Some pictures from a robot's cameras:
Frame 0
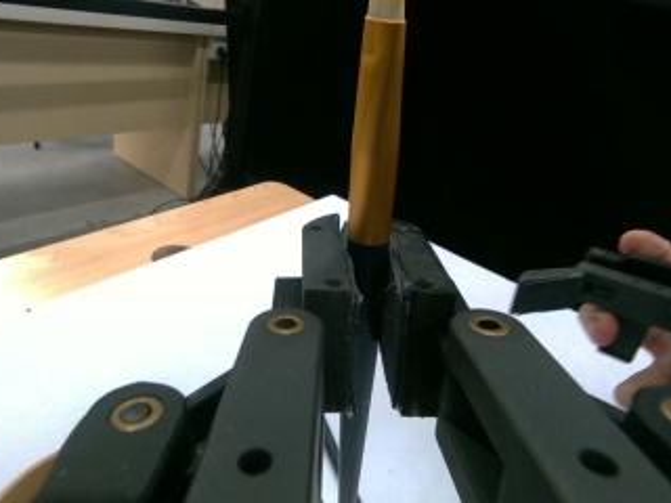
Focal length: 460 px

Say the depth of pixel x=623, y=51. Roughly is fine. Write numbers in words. Seventy-nine centimetres.
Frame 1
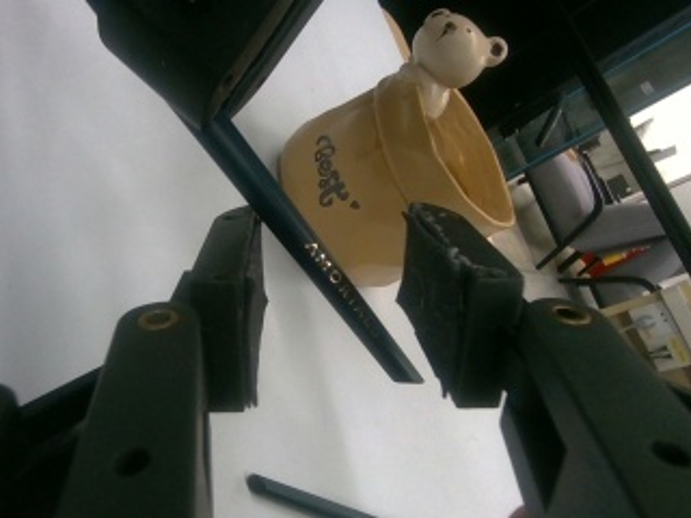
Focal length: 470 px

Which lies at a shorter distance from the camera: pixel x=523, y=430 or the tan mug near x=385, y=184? Pixel x=523, y=430.
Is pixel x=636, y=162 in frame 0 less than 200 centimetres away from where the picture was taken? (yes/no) Yes.
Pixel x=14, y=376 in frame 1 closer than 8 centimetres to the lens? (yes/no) No.
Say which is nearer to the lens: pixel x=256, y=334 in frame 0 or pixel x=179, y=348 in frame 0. Pixel x=256, y=334 in frame 0.
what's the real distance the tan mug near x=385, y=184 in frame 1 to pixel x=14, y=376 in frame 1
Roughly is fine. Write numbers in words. Thirteen centimetres.
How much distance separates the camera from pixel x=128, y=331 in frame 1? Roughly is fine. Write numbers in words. Seven centimetres.
